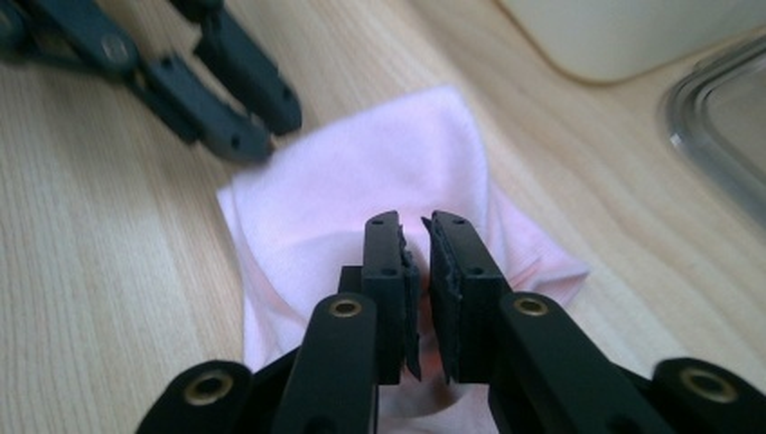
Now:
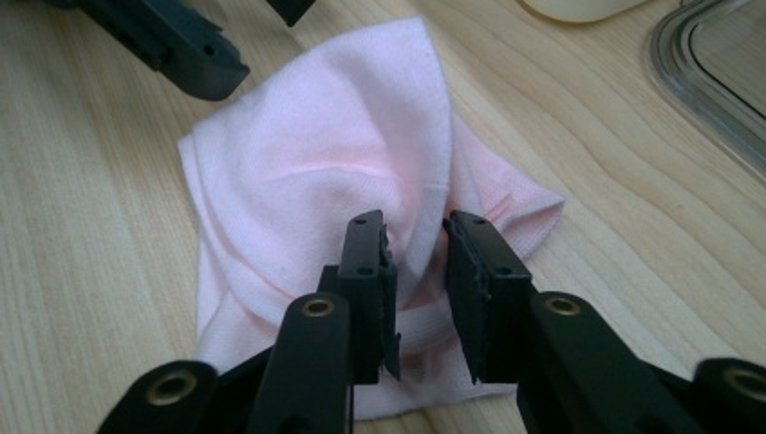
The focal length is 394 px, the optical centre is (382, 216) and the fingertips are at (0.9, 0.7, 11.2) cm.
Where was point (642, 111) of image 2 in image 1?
[656, 171]
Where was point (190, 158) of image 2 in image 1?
[229, 205]
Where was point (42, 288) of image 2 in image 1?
[93, 320]
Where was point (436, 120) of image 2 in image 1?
[474, 177]
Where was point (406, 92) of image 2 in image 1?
[444, 151]
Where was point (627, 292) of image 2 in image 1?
[642, 347]
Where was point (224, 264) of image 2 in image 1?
[269, 309]
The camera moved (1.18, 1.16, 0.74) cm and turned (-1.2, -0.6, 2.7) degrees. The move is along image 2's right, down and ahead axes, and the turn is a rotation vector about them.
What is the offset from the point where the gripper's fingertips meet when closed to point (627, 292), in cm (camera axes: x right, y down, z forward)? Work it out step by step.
Match in image 1: (642, 347)
Lens distortion: small
Without the rotation = (642, 347) rotated by (1.2, 0.6, -2.7) degrees = (652, 326)
Parallax in y = 326 - 292 = 34 px
Pixels from centre = 326 - 216 = 110 px
Depth = (focal length * move down - pixels from centre * move ahead) / parallax = (394 * 1.16 - 110 * 0.74) / 34 = (457.04 - 81.4) / 34 = 375.64 / 34 = 11.0 cm
Right of the camera = (x - centre x) * depth / focal length = (627 - 382) * 11.0 / 394 = 6.8 cm
Down from the camera = (y - centre y) * depth / focal length = (292 - 216) * 11.0 / 394 = 2.1 cm
Offset = (right, down, depth) - fingertips = (6.8, 2.1, 11.0) - (0.9, 0.7, 11.2) = (5.9, 1.4, -0.2) cm
Between the fingers? no
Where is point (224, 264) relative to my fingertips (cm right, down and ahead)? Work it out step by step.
Match in image 1: (269, 309)
Lens distortion: small
Without the rotation = (269, 309) rotated by (1.2, 0.6, -2.7) degrees = (278, 305)
Parallax in x = 278 - 224 = 54 px
Pixels from centre = 278 - 382 = -104 px
Depth = (focal length * move right - pixels from centre * move ahead) / parallax = (394 * 1.18 - (-104) * 0.74) / 54 = (464.92 - (-76.96)) / 54 = 541.88 / 54 = 10.0 cm
Right of the camera = (x - centre x) * depth / focal length = (224 - 382) * 10.0 / 394 = -4.0 cm
Down from the camera = (y - centre y) * depth / focal length = (264 - 216) * 10.0 / 394 = 1.2 cm
Offset = (right, down, depth) - fingertips = (-4.0, 1.2, 10.0) - (0.9, 0.7, 11.2) = (-4.9, 0.5, -1.2) cm
Between the fingers? maybe
